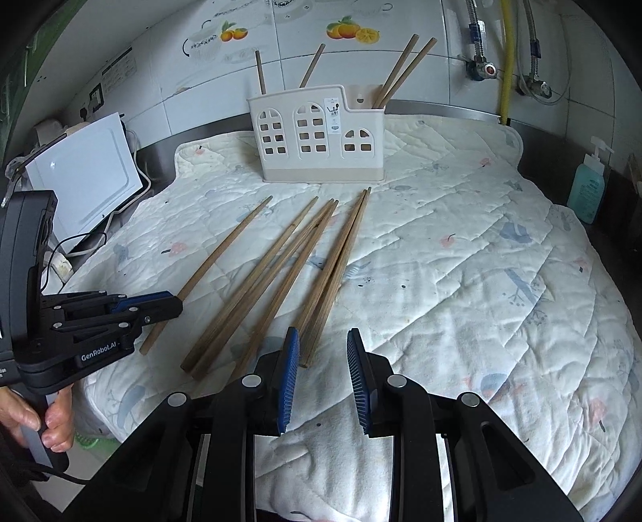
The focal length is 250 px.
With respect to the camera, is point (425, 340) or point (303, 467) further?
point (425, 340)

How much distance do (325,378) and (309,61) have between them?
523 mm

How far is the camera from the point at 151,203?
0.403 meters

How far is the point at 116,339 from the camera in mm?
106

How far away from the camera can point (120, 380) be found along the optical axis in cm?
13.5

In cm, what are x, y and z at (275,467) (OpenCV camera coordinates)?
(-2.3, 10.0, 9.7)

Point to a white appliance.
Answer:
[84,177]

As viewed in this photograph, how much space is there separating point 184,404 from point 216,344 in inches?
3.84

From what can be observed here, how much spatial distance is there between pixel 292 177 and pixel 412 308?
0.275 meters

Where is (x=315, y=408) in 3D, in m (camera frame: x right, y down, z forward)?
(-0.002, 0.074, 0.121)

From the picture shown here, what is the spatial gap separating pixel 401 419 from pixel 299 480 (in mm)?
77

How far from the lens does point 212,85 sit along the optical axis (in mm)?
399

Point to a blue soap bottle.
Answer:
(588, 189)

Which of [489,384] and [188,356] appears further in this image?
[188,356]

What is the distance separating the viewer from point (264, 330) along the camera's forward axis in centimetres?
16.2

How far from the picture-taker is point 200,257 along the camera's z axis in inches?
9.43

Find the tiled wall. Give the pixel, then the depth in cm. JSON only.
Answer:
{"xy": [471, 97], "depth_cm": 32.8}

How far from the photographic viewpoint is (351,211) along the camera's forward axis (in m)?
0.271

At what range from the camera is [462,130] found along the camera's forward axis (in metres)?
0.355

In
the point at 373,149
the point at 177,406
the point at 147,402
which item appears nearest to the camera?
the point at 177,406
